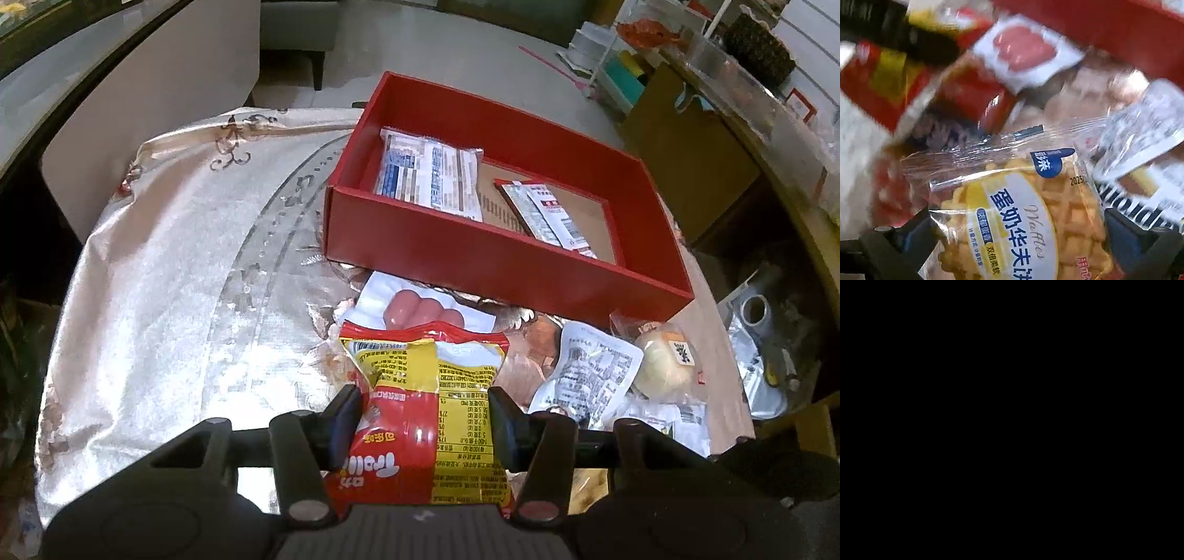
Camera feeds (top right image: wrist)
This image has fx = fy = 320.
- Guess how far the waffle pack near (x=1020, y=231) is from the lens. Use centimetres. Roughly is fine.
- 11cm
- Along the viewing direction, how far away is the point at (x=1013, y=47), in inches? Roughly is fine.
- 10in
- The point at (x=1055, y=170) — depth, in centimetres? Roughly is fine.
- 12cm
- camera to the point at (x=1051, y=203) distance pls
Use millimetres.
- 116mm
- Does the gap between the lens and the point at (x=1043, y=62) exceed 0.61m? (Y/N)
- N
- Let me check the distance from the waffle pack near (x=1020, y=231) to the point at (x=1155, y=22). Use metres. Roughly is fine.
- 0.16m
